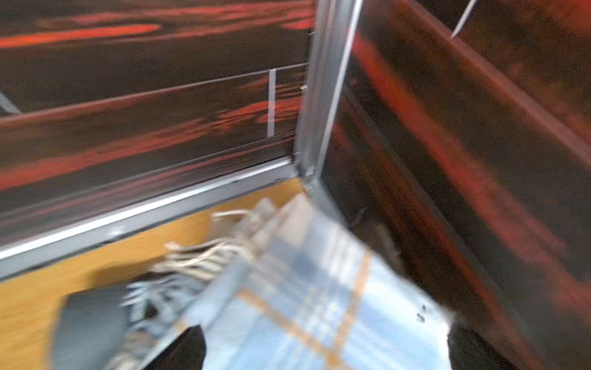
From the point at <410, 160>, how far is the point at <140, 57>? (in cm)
~26.0 centimeters
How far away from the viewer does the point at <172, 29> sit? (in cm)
~23.4 centimeters
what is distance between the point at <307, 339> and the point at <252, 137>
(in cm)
~27.2 centimeters
